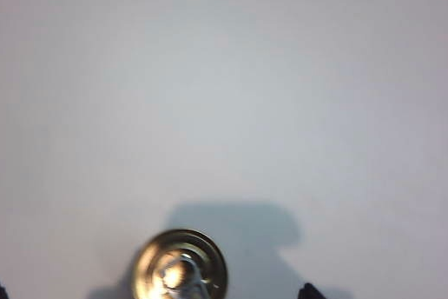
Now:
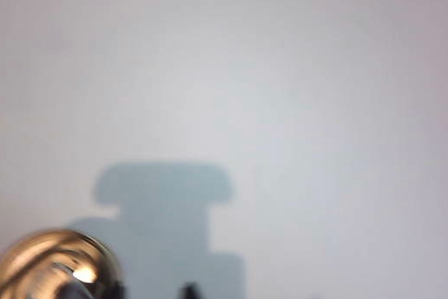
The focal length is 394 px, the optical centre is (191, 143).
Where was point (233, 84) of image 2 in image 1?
out of view
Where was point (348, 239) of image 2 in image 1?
[91, 13]
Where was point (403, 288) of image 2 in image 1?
[142, 33]
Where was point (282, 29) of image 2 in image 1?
out of view
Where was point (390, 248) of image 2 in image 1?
[126, 9]
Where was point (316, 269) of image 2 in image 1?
[69, 40]
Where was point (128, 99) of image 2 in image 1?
out of view
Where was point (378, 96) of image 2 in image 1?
out of view
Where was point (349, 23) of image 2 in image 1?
out of view
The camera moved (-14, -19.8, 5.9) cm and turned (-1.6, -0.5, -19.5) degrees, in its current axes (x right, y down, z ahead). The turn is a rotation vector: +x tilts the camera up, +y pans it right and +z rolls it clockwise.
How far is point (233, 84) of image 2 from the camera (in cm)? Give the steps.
Match in image 1: out of view, so can't triangulate
Depth by eye ≈ 27.8 cm
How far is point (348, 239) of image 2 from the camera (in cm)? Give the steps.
Match in image 1: (91, 13)
Lens distortion: small
With the camera's turn undone = (91, 13) rotated by (1.6, 0.5, 19.5) degrees = (145, -25)
Shift in y = -25 − 239 = -264 px
Pixels from centre = -25 − 143 = -168 px
Depth = (focal length × move down − pixels from centre × move ahead) ÷ shift = (394 × (-19.8) − (-168) × 5.9) ÷ (-264) = (-7801.2 − (-991.2)) ÷ (-264) = -6810 ÷ (-264) = 25.8 cm
